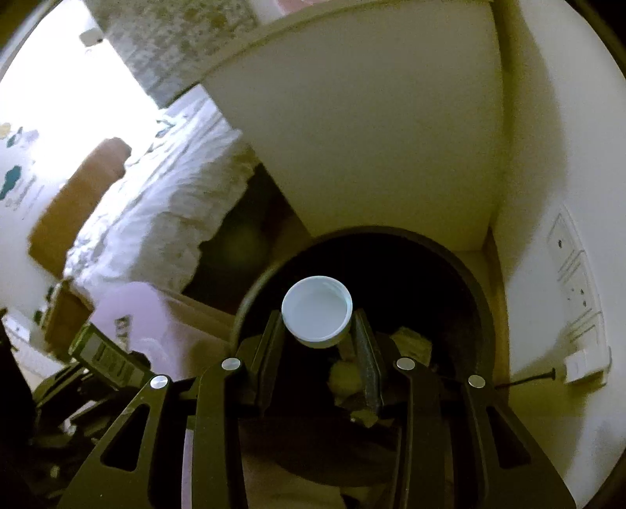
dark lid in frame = no
the white round lid grip opening (m) = 0.03
